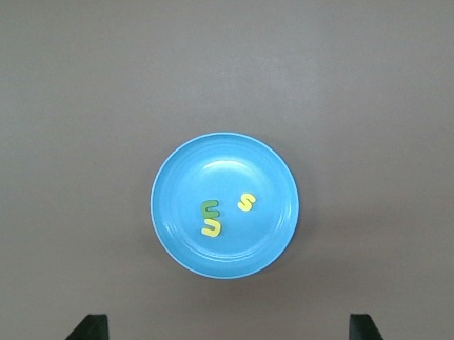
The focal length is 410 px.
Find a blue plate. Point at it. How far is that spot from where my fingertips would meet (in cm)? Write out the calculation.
Where the fingertips would meet: pixel (230, 323), depth ≈ 16.4 cm
Blue plate: pixel (225, 159), depth ≈ 55.9 cm
Ahead = object depth − fingertip depth = 55.9 − 16.4 = 39.5 cm
Right of the fingertips ≈ -3.1 cm
Down from the fingertips ≈ -7.5 cm
Total distance = √(ahead² + right² + down²) = √(39.5² + (-3.1)² + (-7.5)²) = 40.3 cm
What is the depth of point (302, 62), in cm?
55.3
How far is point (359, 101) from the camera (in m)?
0.56
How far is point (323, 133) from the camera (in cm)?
55.9
